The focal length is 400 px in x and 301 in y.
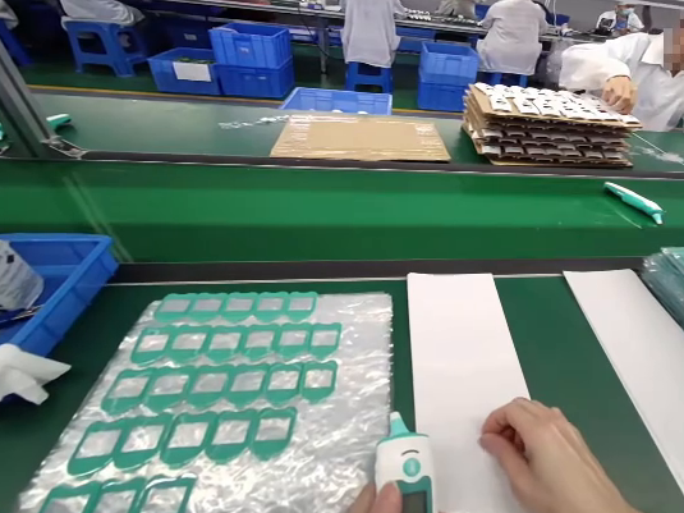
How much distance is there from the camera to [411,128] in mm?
935

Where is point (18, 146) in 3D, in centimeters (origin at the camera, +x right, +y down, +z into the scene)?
(-52.8, -25.8, 81.0)

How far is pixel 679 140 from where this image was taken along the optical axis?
39.21 inches

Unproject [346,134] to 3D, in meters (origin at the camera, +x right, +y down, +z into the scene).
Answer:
(0.000, -0.365, 0.898)

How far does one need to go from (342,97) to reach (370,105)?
137 millimetres

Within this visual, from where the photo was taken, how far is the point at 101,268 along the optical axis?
55.2cm

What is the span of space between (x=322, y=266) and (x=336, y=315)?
10.0cm

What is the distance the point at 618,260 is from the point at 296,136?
72.7 cm

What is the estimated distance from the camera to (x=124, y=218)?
37.93 inches

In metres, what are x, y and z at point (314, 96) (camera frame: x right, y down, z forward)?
(-0.146, -0.941, 1.742)

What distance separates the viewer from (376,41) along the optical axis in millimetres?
2727

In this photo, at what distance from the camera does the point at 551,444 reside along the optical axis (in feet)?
1.048

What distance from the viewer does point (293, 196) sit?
2.538 ft

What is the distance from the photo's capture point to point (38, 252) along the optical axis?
56.9 cm

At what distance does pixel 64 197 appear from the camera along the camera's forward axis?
3.101 ft
